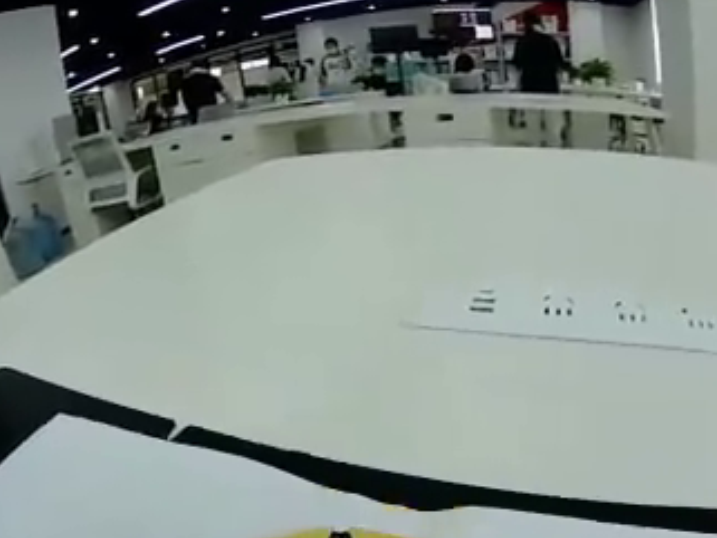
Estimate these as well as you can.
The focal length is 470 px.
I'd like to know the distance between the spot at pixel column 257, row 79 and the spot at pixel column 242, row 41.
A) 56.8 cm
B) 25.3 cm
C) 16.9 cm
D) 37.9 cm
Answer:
A
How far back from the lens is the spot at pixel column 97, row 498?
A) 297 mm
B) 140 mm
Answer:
B
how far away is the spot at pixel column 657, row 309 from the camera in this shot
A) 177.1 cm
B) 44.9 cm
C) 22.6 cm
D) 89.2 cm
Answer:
C
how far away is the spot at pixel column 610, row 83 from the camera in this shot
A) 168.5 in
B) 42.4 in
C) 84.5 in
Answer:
A
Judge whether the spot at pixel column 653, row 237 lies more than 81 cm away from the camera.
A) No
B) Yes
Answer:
A
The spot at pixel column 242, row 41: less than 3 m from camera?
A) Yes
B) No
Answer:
B
